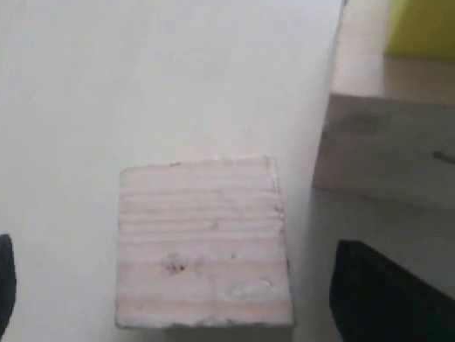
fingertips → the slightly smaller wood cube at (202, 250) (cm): 0.9
